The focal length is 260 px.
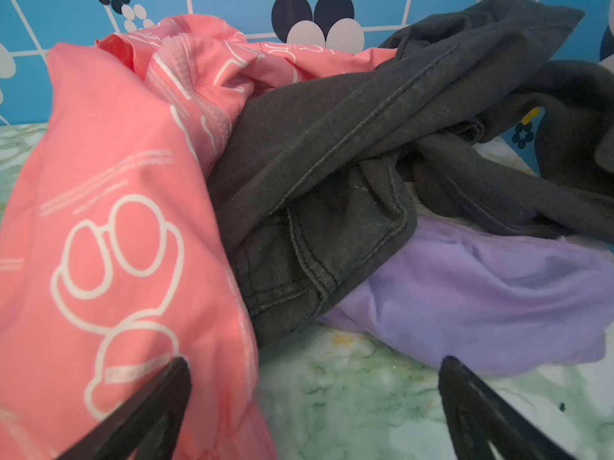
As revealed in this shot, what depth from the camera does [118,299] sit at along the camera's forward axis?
0.094 metres

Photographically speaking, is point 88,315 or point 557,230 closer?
point 88,315

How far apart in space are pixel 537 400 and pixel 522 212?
0.108 metres

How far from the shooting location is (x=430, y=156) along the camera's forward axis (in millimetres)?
169

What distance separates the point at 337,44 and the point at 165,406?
0.423 m

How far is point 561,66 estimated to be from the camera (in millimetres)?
181

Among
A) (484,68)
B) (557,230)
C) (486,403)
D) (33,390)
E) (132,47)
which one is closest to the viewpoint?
(486,403)

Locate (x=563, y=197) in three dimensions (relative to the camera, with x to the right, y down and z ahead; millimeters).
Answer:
(177, -21, 173)

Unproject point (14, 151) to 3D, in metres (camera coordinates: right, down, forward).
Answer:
(-0.350, -0.088, 0.312)

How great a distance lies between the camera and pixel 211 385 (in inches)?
4.11

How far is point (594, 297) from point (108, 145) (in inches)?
10.37

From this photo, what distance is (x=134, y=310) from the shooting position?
0.308 ft

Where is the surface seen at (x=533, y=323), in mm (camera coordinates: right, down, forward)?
(130, 50, 146)

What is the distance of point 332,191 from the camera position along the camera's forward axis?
16.1cm

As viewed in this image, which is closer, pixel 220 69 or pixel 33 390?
pixel 33 390

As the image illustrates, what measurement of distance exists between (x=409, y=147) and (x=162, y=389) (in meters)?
0.172

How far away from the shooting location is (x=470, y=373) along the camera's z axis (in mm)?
79

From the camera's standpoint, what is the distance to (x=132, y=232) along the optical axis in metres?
0.098

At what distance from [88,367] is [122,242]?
40mm

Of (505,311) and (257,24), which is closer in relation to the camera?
(505,311)

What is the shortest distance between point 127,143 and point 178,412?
0.101m

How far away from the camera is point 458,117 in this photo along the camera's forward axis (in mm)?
148

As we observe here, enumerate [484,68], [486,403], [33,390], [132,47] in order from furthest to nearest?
[132,47] > [484,68] > [33,390] > [486,403]
